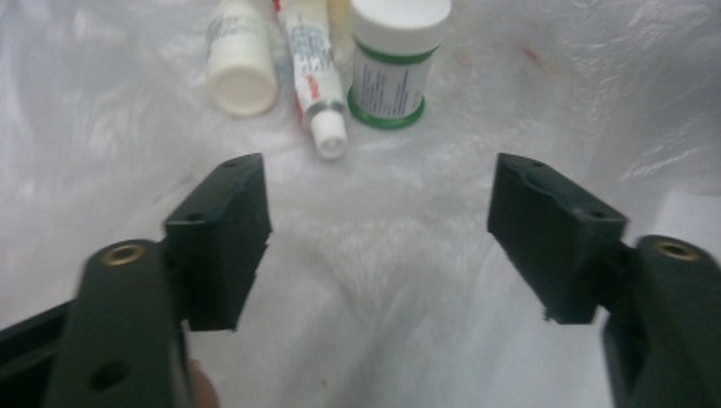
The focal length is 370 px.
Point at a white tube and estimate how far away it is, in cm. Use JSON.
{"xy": [313, 80], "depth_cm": 17.3}
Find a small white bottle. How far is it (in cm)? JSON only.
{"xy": [242, 70], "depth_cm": 16.6}
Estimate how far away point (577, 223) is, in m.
0.066
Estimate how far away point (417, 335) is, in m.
0.130
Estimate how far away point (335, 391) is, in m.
0.119
